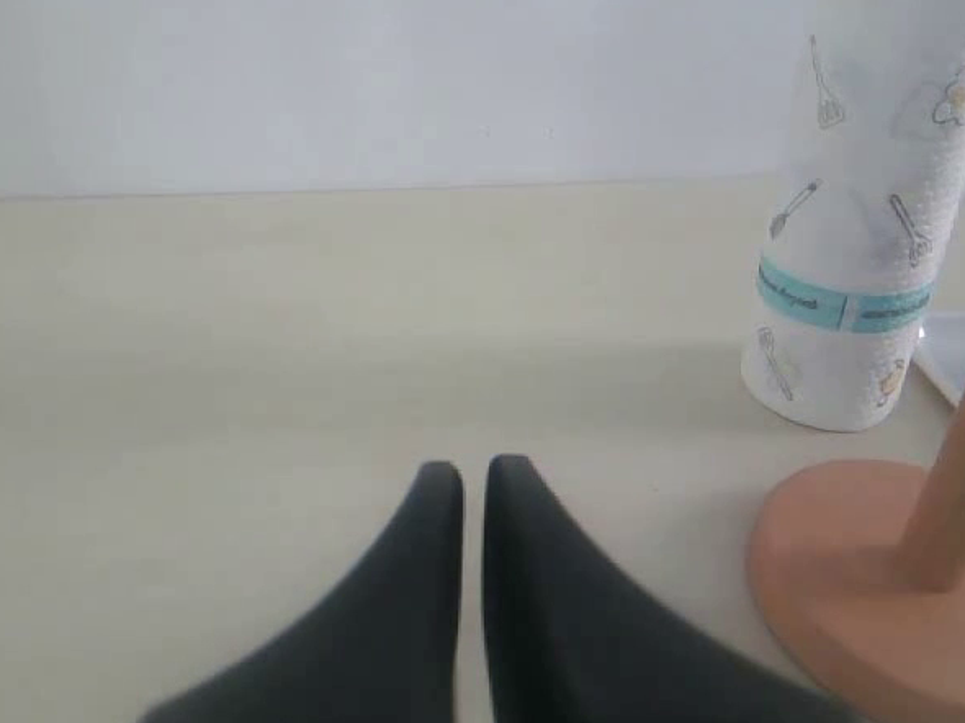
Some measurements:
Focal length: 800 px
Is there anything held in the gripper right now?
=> No, the gripper isn't holding anything.
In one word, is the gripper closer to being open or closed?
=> Closed
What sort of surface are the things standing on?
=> A plain, pale beige tabletop
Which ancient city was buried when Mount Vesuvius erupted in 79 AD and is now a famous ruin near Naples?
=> It was Pompeii.
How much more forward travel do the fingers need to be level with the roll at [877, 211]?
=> 25.0 centimeters.
